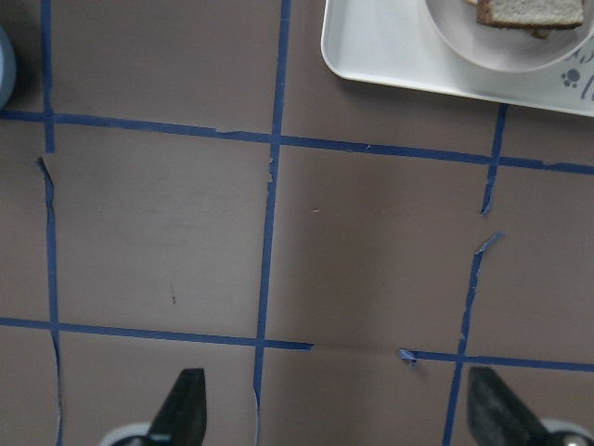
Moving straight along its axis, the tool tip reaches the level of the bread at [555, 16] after 26.0 cm.
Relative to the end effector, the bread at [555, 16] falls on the right.
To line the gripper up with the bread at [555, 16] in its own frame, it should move 22.0 cm right and 22.0 cm up.
